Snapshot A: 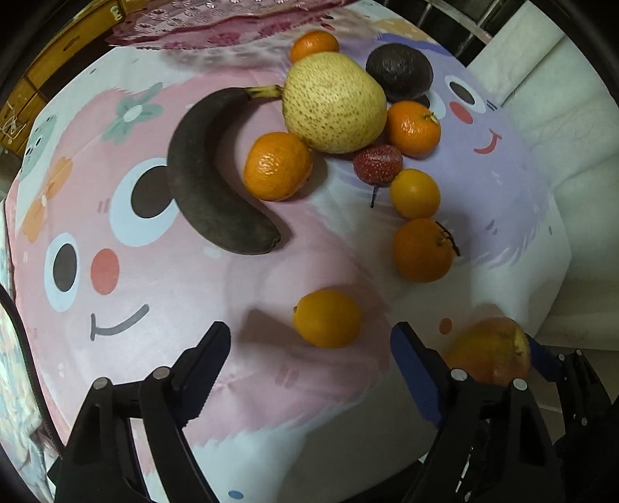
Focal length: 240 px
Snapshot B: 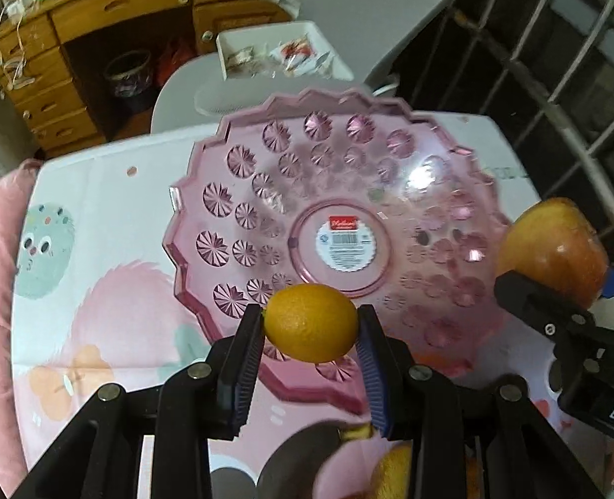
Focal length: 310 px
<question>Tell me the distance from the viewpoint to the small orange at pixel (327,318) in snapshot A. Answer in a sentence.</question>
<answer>The z-distance from the camera to the small orange at pixel (327,318) in snapshot A is 115 mm.</answer>
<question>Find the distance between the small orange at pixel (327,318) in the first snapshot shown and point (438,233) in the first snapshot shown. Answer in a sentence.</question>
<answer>distance from the small orange at pixel (327,318) in the first snapshot shown to point (438,233) in the first snapshot shown is roughly 78 mm</answer>
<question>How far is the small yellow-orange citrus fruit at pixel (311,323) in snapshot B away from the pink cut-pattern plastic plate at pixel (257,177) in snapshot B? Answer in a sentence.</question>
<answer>The direct distance between the small yellow-orange citrus fruit at pixel (311,323) in snapshot B and the pink cut-pattern plastic plate at pixel (257,177) in snapshot B works out to 189 mm.</answer>
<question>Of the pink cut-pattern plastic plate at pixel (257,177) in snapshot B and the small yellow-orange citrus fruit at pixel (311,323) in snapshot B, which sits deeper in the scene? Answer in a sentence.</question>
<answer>In terms of distance to the camera, between the pink cut-pattern plastic plate at pixel (257,177) in snapshot B and the small yellow-orange citrus fruit at pixel (311,323) in snapshot B the larger belongs to the pink cut-pattern plastic plate.</answer>
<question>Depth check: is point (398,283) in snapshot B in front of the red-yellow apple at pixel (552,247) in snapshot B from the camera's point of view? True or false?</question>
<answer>False</answer>
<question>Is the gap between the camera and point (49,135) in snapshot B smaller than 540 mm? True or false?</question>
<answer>False</answer>
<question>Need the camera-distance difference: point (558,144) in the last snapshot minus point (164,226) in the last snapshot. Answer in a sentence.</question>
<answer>Point (558,144) in the last snapshot sits deeper in the scene than point (164,226) in the last snapshot, by 94 mm.</answer>
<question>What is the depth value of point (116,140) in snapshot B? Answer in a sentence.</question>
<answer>Point (116,140) in snapshot B lies at roughly 1121 mm from the camera.</answer>
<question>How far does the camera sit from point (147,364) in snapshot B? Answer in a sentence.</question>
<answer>The range from the camera to point (147,364) in snapshot B is 219 mm.</answer>
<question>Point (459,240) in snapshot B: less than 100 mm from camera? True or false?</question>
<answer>False</answer>
